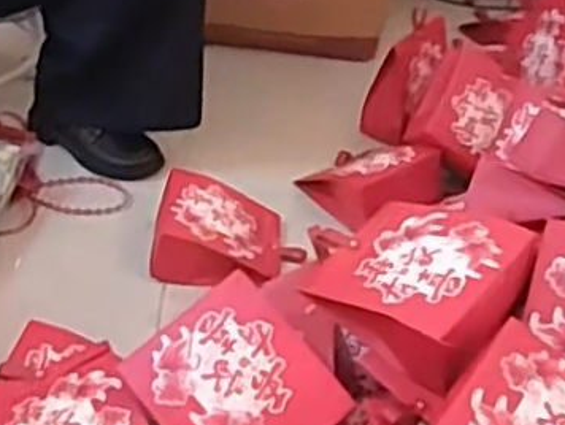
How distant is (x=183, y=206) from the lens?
126.8cm

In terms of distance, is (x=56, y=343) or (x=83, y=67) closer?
(x=56, y=343)

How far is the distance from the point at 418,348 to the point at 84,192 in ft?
2.325

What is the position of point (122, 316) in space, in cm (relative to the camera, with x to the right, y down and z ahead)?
(-20.7, 13.5, 123.0)

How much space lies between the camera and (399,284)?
86.8 cm

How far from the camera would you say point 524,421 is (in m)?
0.743

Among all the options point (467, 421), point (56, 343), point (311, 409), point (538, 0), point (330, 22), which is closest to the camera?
point (467, 421)

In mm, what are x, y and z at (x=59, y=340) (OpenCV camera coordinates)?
(-253, 145, 1072)

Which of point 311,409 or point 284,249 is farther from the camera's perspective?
point 284,249

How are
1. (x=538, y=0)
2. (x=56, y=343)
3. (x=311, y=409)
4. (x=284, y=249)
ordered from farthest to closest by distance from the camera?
(x=538, y=0), (x=284, y=249), (x=56, y=343), (x=311, y=409)

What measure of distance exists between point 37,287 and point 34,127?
35.0 cm

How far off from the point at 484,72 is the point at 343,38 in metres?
0.354

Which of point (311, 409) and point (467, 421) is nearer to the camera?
point (467, 421)

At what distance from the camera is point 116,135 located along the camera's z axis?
1451 millimetres

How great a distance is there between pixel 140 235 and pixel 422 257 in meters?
0.553

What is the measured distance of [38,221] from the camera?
1.341m

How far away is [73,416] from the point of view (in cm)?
88.8

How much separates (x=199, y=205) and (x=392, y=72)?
1.364ft

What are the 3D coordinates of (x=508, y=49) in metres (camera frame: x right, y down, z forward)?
(0.374, -0.269, 1.623)

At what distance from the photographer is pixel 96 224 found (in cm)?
134.8

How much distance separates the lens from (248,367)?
0.876 m

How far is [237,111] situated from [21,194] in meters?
0.512

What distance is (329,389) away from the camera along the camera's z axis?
2.858 feet
